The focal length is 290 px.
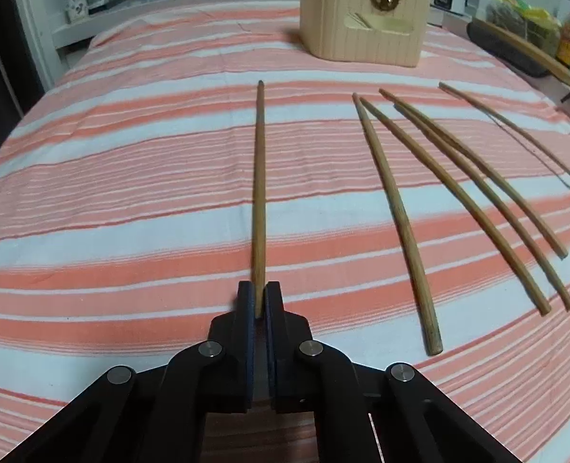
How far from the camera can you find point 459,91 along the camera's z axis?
291mm

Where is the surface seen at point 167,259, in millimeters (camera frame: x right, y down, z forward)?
(-60, 15, 143)

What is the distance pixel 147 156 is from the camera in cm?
19.3

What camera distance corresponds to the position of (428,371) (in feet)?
0.368

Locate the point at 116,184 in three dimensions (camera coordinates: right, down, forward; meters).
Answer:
(-0.114, -0.031, 0.175)

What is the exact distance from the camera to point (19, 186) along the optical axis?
0.171m

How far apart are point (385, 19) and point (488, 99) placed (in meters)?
0.173

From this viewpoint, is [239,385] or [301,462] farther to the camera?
[301,462]

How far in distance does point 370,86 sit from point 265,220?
0.689 ft

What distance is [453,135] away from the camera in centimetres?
22.8

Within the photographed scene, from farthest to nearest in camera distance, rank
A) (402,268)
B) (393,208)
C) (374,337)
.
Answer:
1. (393,208)
2. (402,268)
3. (374,337)

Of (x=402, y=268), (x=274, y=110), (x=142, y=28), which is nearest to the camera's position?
(x=402, y=268)

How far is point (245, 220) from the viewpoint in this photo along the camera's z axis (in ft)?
0.528

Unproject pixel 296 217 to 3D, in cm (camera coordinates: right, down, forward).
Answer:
(0.6, -0.7, 16.3)

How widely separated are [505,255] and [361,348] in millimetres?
117

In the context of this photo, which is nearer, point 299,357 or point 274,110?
point 299,357

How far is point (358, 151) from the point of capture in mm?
204

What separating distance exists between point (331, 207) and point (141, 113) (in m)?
0.192

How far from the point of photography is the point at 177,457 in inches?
1.61

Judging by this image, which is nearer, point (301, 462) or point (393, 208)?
point (301, 462)

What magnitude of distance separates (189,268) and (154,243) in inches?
1.06

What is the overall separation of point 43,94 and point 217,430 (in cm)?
80.4

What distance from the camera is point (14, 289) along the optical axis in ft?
0.389
